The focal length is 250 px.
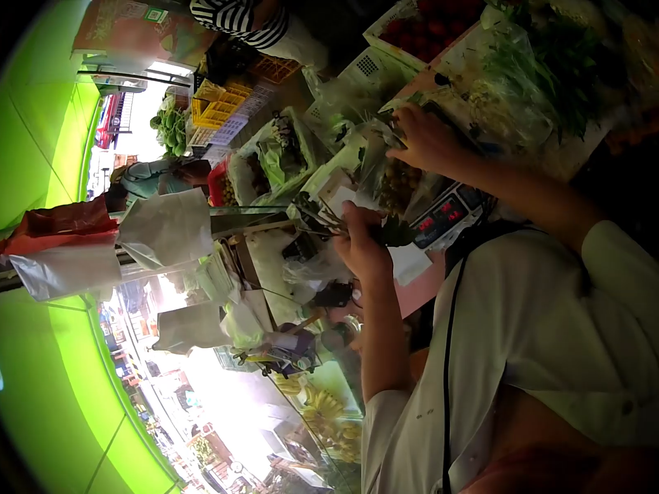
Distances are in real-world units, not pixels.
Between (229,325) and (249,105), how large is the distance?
2.273 meters

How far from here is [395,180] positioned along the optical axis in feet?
2.025

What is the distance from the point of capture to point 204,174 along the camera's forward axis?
1.578 metres

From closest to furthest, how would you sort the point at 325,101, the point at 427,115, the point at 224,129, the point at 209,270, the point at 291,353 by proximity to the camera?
the point at 427,115
the point at 209,270
the point at 291,353
the point at 325,101
the point at 224,129

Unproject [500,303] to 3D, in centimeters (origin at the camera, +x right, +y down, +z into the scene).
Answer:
(21.4, 7.2, 26.0)

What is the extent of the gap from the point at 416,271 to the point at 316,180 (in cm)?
48.5

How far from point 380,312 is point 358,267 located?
0.086 m

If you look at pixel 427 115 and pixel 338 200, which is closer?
pixel 427 115

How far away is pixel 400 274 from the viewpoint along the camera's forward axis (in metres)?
0.810

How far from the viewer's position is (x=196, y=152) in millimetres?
2728

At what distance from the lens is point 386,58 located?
88.7 cm

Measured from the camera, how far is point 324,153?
42.56 inches

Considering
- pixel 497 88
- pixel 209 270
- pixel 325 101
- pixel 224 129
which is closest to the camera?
pixel 497 88

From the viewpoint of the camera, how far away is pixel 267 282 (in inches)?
35.76

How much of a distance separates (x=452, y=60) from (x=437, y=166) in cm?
55.1

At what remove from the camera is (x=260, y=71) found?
5.808 ft

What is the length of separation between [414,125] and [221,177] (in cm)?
135.1

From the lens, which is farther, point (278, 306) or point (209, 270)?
point (278, 306)

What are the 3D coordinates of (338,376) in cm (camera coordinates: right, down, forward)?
(4.0, 73.4, 129.9)

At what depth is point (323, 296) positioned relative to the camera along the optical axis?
96.9 cm

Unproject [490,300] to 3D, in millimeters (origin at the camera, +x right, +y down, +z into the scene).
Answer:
(209, 70, 277)

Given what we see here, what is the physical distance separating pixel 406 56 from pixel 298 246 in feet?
2.766

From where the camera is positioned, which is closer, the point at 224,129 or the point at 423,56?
the point at 423,56
